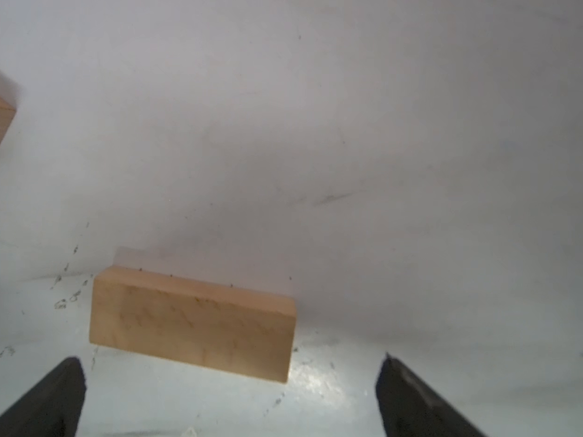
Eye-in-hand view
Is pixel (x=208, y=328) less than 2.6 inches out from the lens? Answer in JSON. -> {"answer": false}
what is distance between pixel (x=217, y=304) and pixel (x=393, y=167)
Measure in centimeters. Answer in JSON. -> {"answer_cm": 7.8}
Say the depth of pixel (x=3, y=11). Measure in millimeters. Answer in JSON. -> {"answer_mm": 99}
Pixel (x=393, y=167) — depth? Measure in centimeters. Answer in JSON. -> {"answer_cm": 12.2}
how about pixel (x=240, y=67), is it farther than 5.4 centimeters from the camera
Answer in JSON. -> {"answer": true}
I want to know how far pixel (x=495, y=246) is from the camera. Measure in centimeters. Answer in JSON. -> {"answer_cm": 12.9}
